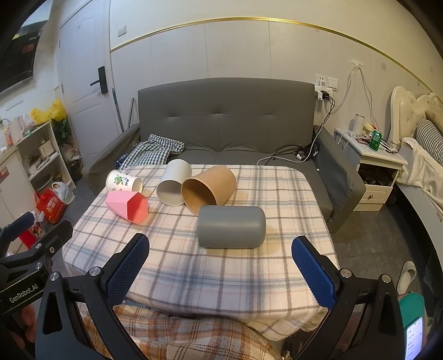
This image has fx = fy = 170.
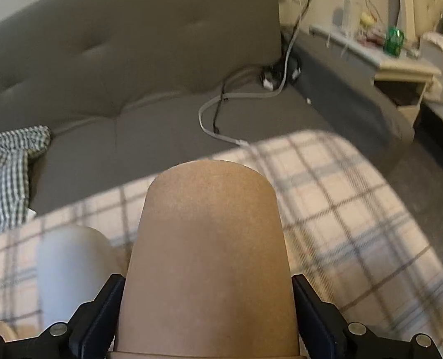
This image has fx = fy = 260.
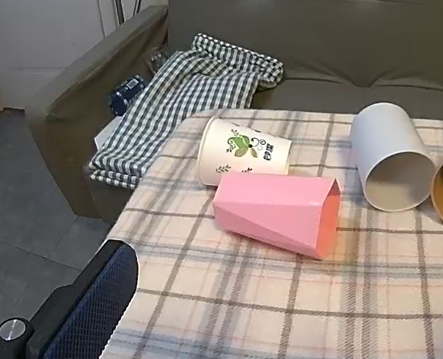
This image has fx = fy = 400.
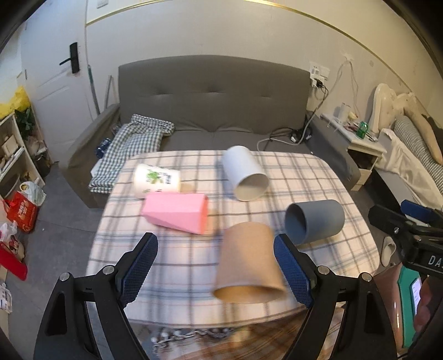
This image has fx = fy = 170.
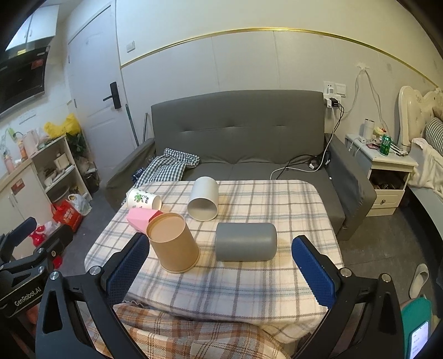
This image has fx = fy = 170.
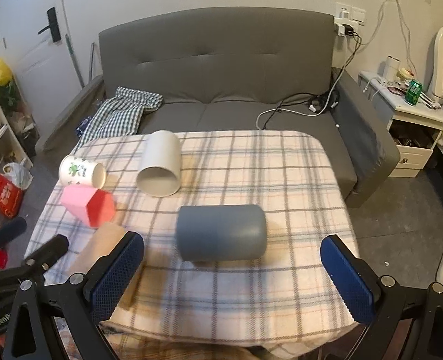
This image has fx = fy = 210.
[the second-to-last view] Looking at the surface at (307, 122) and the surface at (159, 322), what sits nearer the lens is the surface at (159, 322).
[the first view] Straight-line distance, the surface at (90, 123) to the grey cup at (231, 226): 179 centimeters.
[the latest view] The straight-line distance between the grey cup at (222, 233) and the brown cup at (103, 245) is 13 centimeters.
